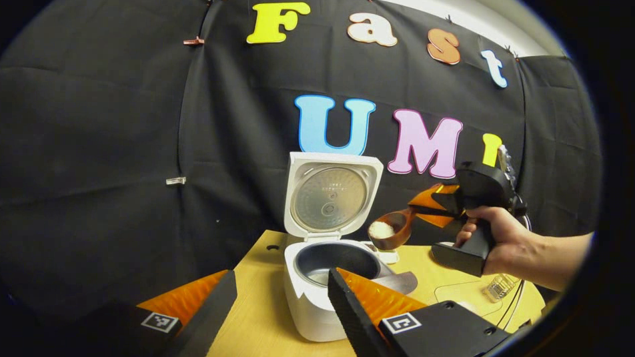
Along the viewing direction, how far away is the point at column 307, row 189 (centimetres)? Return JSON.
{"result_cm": 50.2}
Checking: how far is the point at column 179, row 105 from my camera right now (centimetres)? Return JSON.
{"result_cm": 70.7}
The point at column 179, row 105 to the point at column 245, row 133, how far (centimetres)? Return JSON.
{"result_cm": 33.0}
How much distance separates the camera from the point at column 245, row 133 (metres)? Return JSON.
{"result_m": 0.813}
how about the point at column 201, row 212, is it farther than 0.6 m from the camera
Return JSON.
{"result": true}
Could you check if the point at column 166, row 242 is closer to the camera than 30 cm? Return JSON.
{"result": false}
